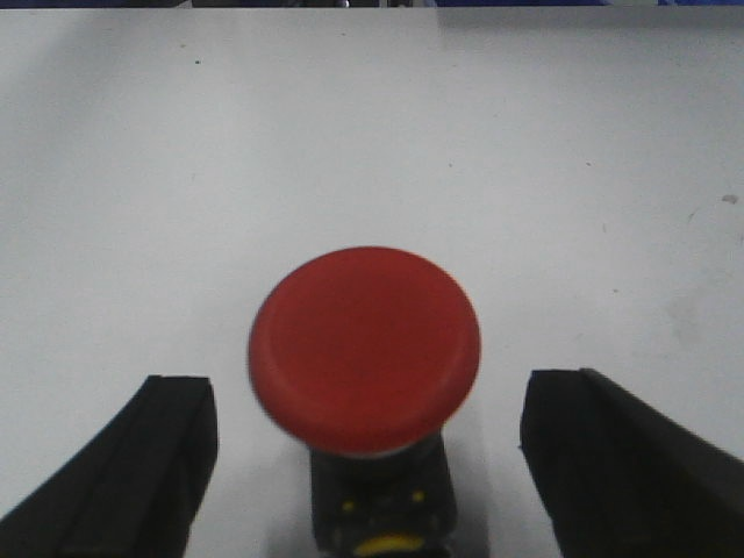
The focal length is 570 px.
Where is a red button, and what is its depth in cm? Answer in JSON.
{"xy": [365, 343], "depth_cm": 9.3}
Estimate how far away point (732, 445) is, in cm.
14.9
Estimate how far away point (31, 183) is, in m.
0.240
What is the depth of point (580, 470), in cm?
8.8
